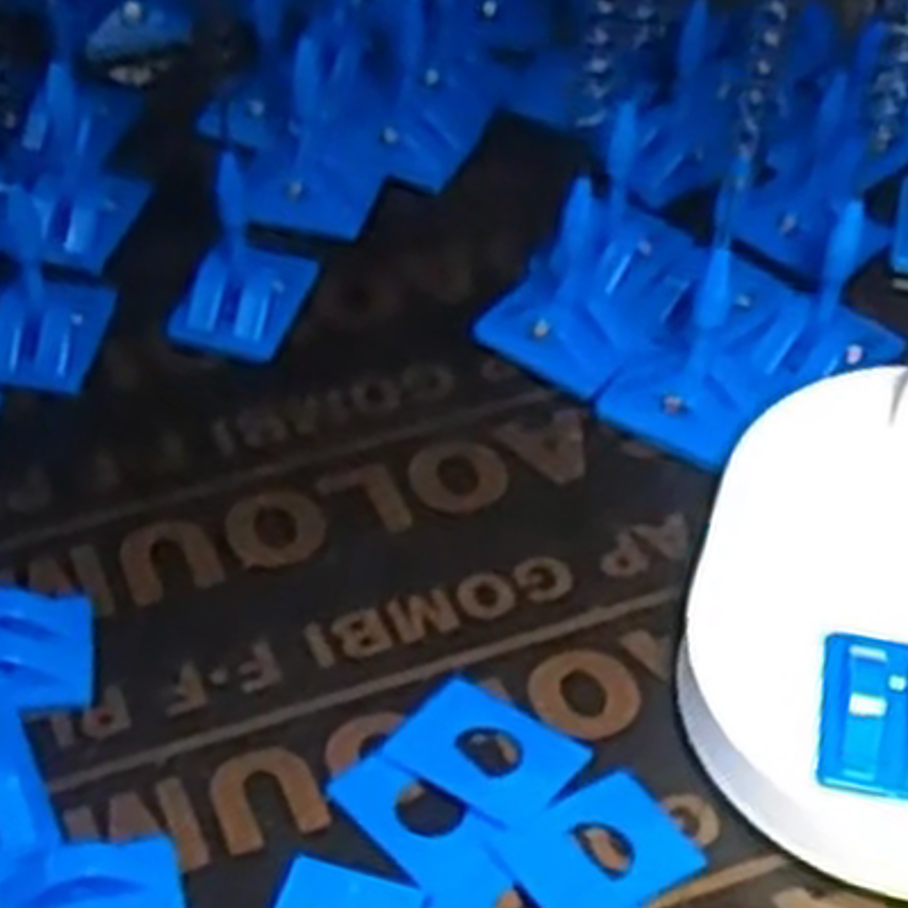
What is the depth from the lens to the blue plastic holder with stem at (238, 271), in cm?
52.8
